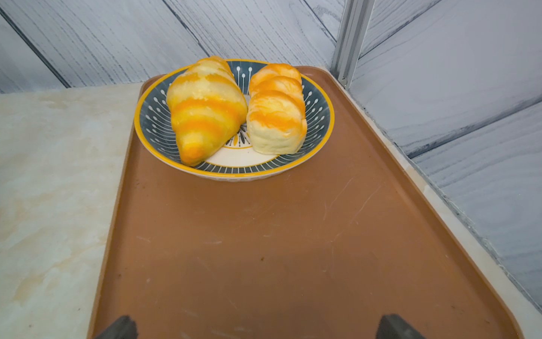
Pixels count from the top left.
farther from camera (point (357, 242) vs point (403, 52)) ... Point (403, 52).
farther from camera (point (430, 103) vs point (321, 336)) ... Point (430, 103).
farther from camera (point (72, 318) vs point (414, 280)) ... Point (414, 280).
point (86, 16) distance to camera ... 12.8 inches.
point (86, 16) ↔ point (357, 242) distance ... 16.4 inches.
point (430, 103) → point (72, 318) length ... 16.1 inches.
